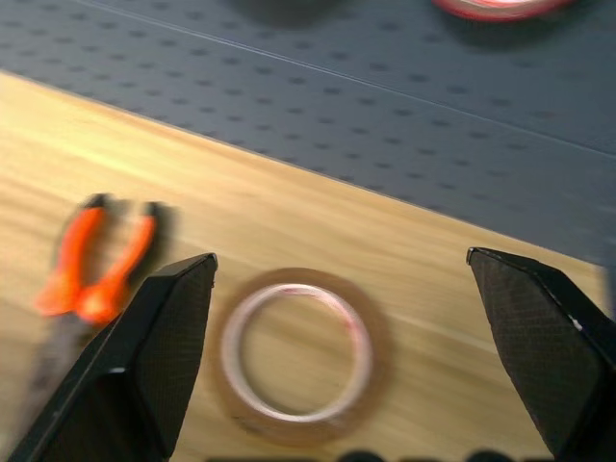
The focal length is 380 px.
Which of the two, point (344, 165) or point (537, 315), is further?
point (344, 165)

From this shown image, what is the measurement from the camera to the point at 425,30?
0.205 metres

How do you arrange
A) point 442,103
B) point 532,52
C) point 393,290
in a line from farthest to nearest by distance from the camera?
point 393,290
point 442,103
point 532,52

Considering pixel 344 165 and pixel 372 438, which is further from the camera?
pixel 344 165

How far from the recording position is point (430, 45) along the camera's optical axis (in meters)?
0.211

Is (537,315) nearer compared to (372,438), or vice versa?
(537,315)

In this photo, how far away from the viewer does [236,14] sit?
229 millimetres

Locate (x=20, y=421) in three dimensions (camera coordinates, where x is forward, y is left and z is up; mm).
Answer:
(201, 153, -103)

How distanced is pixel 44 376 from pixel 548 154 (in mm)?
328

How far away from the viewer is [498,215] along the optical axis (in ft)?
0.955

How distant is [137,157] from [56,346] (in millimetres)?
159

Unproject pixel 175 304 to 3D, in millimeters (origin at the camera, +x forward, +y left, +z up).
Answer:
(76, 26, -15)

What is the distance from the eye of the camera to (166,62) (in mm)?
272

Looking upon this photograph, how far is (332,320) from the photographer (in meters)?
0.252

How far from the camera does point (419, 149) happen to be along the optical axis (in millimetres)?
268

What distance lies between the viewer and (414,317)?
0.850 ft

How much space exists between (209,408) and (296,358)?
5.8 centimetres

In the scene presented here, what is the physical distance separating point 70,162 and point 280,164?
0.168m

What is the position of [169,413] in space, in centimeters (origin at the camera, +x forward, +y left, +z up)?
(7.1, 2.6, -3.5)

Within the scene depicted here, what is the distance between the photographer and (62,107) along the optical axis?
33.4 cm

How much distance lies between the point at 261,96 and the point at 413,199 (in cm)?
14.3

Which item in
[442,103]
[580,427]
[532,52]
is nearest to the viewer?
[580,427]

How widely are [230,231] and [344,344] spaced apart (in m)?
0.114
